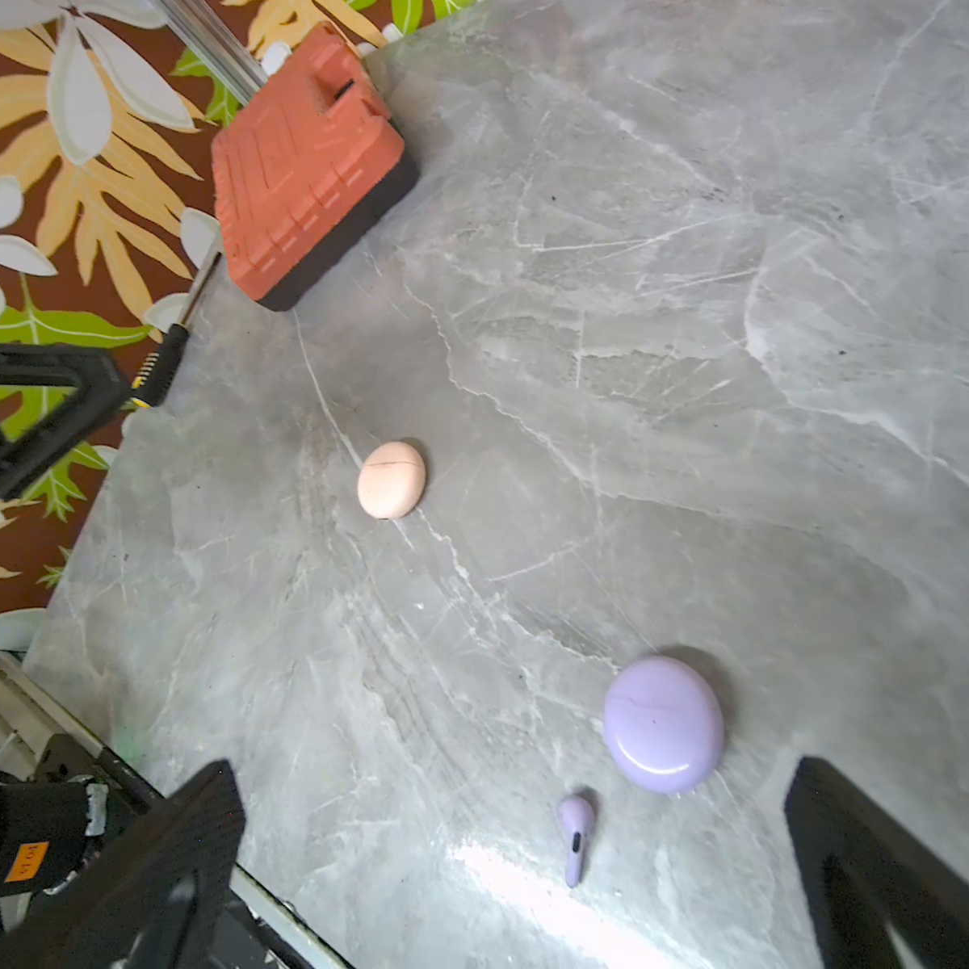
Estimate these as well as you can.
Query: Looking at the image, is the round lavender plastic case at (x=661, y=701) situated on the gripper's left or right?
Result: Right.
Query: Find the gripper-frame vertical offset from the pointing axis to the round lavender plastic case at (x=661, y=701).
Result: Down by 8.7 cm.
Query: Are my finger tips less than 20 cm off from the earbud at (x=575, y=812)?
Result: Yes.
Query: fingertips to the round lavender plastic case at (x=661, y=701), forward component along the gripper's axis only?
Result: 10.1 cm.
